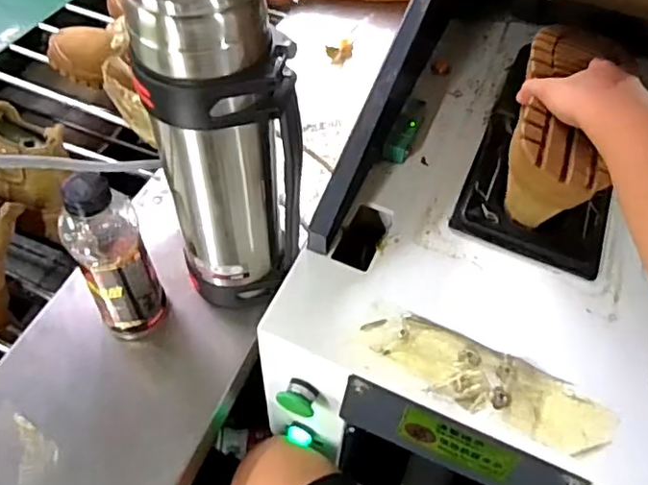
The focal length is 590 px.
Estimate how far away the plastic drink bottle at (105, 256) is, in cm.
59.4
